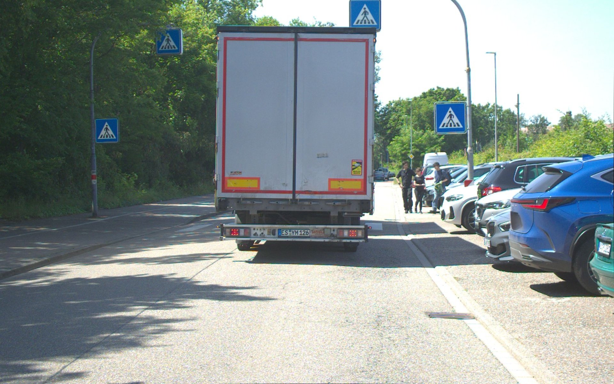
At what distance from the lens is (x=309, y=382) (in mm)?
7837

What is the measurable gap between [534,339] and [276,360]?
2.66 metres

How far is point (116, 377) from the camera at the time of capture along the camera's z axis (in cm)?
785

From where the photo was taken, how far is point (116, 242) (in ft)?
79.3

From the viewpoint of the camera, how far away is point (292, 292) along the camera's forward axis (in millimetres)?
13756

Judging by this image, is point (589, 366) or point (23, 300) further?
point (23, 300)

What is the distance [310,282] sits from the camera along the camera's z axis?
14865 millimetres

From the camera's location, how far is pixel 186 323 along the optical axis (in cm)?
1072

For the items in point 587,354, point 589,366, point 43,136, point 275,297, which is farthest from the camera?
point 43,136

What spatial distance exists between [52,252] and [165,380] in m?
13.4

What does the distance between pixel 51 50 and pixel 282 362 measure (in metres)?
29.3

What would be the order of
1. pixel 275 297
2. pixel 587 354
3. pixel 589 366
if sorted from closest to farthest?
pixel 589 366 < pixel 587 354 < pixel 275 297

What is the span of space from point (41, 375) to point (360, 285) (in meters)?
7.20

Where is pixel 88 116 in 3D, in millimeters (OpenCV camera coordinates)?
(-7918, -2603, 40026)

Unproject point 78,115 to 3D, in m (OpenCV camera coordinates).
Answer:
(-7.52, -2.40, 36.45)

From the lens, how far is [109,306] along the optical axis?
12281 mm

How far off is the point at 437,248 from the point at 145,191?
92.2 feet

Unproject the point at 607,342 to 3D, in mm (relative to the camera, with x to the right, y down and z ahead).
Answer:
(2656, 1346, 9623)

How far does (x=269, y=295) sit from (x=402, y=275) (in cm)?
397

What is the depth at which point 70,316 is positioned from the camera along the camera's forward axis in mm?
11473

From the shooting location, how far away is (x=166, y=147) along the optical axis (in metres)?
57.0

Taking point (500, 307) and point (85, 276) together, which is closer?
point (500, 307)

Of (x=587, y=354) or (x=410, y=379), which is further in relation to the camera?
(x=587, y=354)
